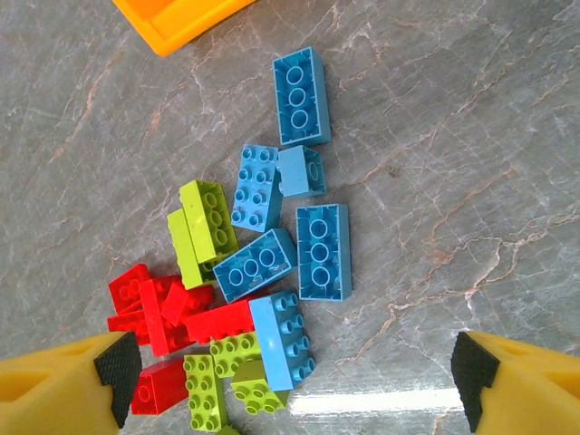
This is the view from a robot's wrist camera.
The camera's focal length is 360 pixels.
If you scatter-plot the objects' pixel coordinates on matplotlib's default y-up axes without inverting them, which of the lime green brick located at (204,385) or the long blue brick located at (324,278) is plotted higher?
The lime green brick
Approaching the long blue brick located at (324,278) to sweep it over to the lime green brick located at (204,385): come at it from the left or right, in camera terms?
Right
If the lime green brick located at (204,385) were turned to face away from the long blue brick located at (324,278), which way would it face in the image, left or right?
Left
